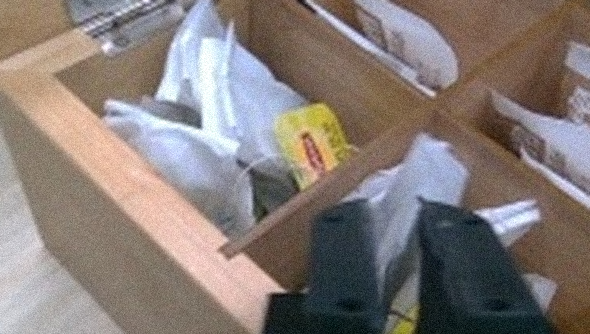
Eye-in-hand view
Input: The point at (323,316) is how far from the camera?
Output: 7.7 centimeters.
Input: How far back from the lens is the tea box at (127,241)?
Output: 15.9 centimeters.
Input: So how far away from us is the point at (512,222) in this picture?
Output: 16.5 centimeters.
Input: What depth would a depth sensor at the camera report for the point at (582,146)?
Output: 19.0 centimeters.
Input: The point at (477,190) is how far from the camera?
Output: 17.6 centimeters.
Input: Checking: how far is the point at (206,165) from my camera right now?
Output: 16.2 centimeters.
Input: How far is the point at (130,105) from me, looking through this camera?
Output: 17.4 centimeters.
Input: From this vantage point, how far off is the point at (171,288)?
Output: 15.4 centimeters.
